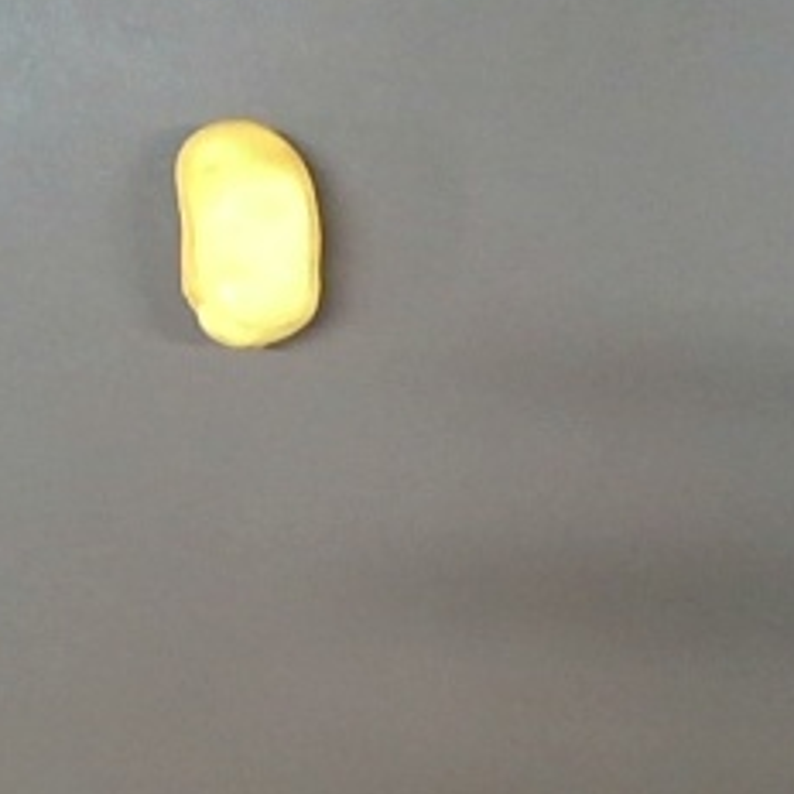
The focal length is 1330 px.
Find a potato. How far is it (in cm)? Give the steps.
Location: (248, 241)
Edge pixels: (243, 123), (258, 348)
Size in the image = sqrt((258 - 243)^2 + (348 - 123)^2) = 225 px
Real size: about 9.0 cm
Distance from the camera = focal length * real size / size in the image = 1330 * 9.0 / 225 = 53.2 cm
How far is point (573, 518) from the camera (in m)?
0.601
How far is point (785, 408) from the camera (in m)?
0.587
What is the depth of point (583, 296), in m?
0.576
